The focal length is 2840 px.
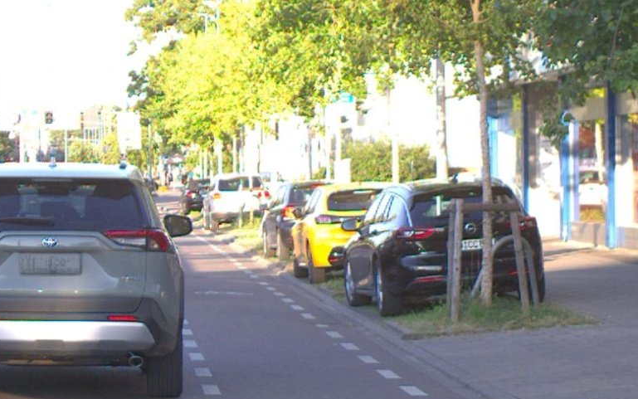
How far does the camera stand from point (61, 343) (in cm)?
1862

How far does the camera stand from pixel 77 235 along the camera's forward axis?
1867 cm

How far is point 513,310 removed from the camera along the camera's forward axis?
28.8 metres

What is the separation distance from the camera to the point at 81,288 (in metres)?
18.7

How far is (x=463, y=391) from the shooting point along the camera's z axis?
21529mm

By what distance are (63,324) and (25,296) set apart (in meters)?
0.31

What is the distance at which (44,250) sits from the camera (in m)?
18.7

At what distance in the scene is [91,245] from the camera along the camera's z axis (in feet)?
61.5

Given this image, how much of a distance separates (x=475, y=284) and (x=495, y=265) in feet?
1.00

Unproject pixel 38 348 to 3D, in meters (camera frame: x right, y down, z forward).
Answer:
(-1.85, 0.98, 18.67)

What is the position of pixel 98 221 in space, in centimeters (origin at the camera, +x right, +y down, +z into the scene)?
(-157, 16, 2027)

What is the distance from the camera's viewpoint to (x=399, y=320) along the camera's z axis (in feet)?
103

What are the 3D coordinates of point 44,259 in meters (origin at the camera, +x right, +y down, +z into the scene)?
(-1.81, 0.39, 18.66)

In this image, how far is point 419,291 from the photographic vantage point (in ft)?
106
